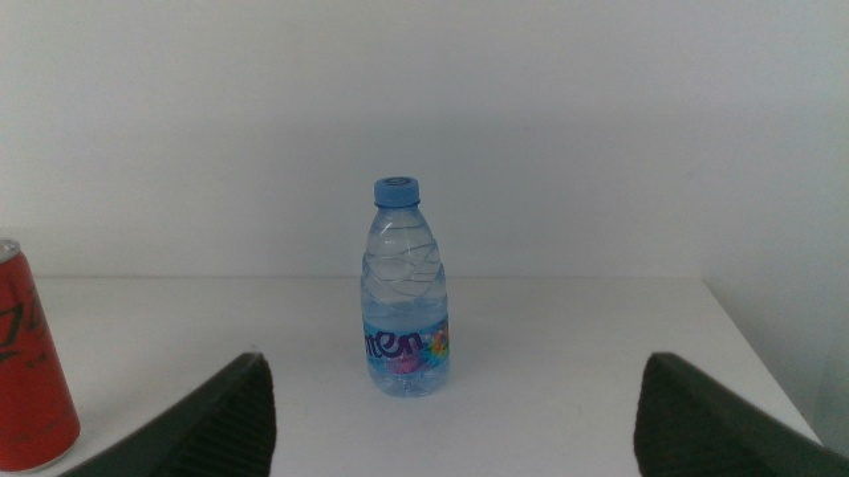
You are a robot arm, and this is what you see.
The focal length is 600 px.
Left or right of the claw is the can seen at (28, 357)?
Left.
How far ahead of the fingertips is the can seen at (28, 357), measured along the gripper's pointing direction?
~0.229 metres.
